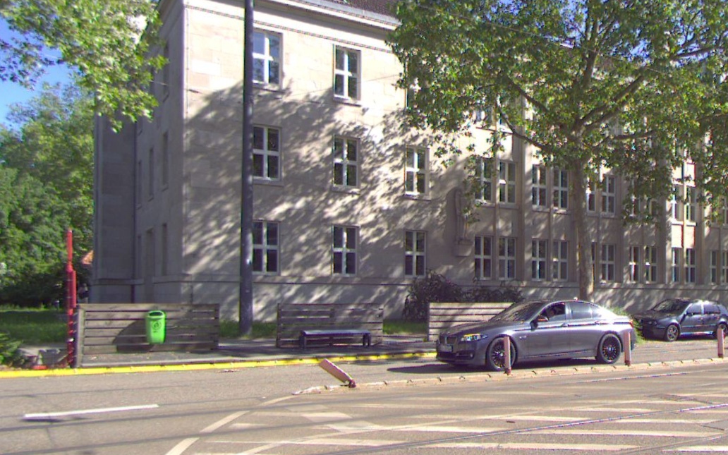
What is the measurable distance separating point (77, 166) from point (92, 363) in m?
56.9

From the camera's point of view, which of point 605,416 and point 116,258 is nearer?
point 605,416

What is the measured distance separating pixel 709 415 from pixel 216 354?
11.8 metres

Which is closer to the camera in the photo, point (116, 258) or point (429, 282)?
point (429, 282)

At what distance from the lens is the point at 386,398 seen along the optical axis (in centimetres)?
981

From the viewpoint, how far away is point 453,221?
31141 millimetres

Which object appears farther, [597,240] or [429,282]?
[597,240]

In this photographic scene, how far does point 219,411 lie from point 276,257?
1888 cm

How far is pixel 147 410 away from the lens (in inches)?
378

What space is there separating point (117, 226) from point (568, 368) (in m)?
29.5

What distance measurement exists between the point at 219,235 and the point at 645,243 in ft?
75.5

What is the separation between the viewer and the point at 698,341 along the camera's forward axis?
65.0ft

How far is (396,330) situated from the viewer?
2377 centimetres

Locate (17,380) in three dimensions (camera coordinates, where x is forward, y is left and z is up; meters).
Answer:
(14.28, 6.39, -2.82)

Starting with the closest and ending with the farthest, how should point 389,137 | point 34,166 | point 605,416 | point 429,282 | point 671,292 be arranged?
point 605,416
point 429,282
point 389,137
point 671,292
point 34,166

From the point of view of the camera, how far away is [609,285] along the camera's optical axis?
114ft

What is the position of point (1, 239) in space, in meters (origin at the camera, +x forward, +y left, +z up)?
(62.71, 28.81, -1.15)

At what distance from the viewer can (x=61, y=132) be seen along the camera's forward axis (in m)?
72.5

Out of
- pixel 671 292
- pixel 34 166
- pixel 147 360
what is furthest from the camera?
pixel 34 166

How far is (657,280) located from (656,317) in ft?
49.2

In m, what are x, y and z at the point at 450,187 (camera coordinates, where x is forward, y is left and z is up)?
(31.26, -3.91, 1.70)

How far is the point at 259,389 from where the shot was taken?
11.4 metres

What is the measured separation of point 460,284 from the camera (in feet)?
102
